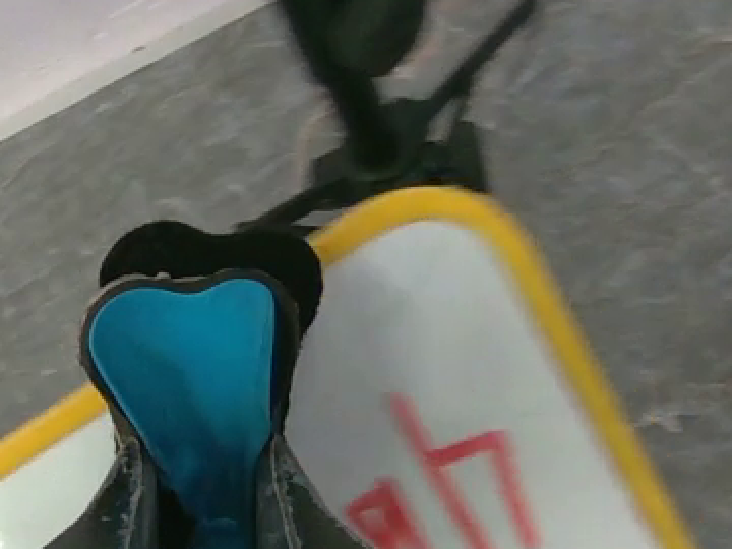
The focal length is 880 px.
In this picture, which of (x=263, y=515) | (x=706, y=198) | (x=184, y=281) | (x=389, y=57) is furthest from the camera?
(x=706, y=198)

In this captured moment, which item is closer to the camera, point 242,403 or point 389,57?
point 242,403

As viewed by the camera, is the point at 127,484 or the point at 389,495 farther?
the point at 389,495

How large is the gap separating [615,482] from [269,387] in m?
0.081

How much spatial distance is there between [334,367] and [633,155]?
199mm

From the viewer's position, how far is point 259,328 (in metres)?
0.126

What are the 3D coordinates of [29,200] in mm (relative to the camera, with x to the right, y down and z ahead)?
(-150, -34, 378)

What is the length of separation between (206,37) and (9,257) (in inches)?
5.10

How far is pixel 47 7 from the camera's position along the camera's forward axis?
381 mm

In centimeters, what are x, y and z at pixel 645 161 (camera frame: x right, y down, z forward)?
(9.3, -3.7, 32.3)

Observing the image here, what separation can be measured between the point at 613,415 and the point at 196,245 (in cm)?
8.4

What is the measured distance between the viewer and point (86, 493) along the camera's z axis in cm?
15.3

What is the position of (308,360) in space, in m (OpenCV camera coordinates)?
(-0.011, 0.016, 0.158)

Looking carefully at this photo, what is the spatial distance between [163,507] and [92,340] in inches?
1.03

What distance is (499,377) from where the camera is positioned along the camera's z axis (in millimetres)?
166

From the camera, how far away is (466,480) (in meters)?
0.168

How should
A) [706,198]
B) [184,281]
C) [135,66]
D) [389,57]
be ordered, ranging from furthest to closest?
[135,66]
[706,198]
[389,57]
[184,281]

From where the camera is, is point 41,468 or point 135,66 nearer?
point 41,468

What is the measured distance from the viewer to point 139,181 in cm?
36.8

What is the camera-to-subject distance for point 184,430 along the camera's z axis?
126mm

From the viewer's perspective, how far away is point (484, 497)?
170 millimetres

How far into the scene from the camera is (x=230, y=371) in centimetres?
12.6

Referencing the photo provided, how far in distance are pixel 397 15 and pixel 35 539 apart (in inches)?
4.95
